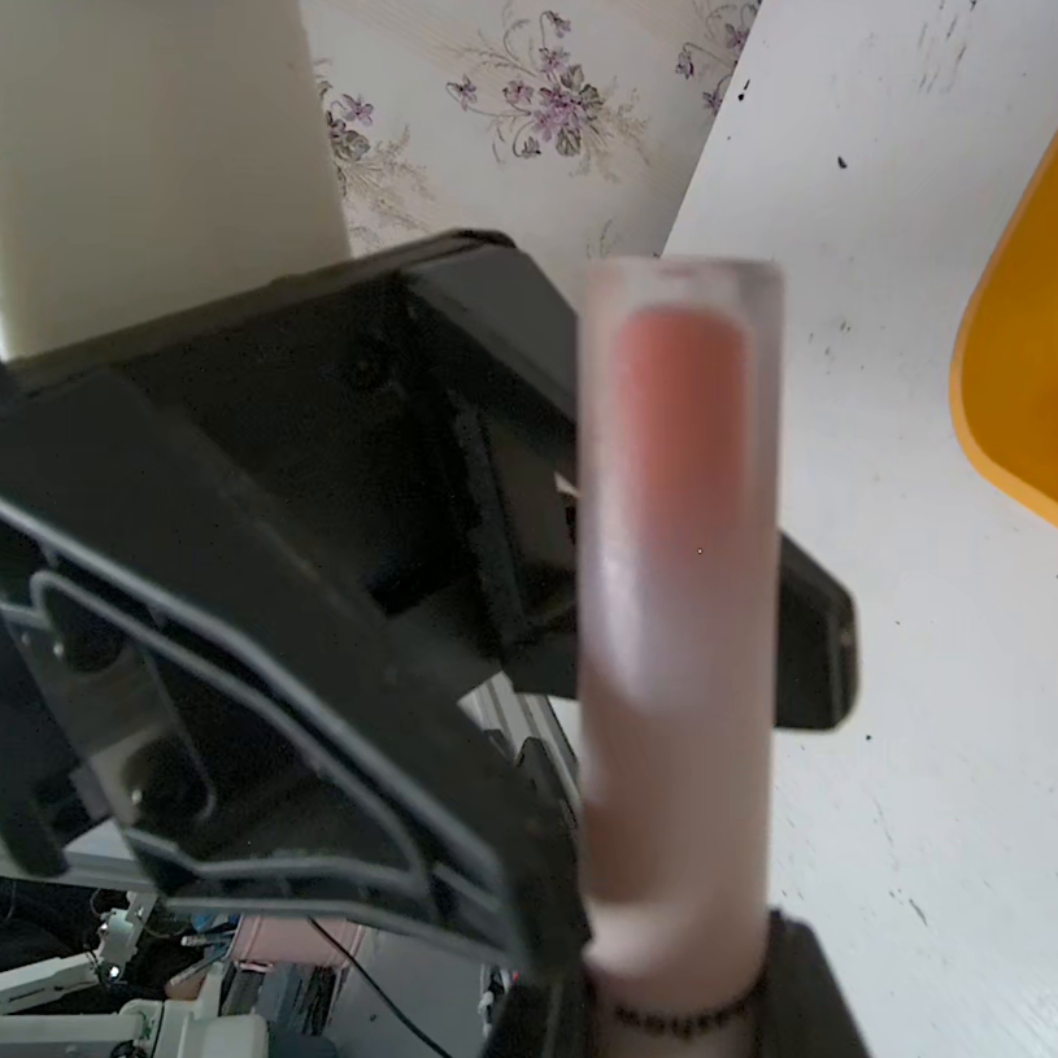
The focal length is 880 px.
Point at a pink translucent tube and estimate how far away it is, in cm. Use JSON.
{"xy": [688, 1014], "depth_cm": 7.8}
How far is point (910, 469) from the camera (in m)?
0.386
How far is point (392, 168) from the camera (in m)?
0.712
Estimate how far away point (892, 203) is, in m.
0.460
